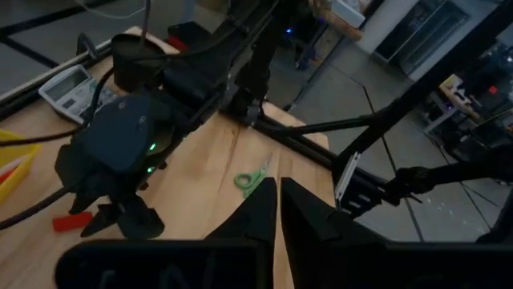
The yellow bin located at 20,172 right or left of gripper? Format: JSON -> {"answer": "left"}
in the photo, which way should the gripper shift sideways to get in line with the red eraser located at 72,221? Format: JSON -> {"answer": "left"}
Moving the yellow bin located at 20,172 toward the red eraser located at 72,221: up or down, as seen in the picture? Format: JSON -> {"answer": "down"}
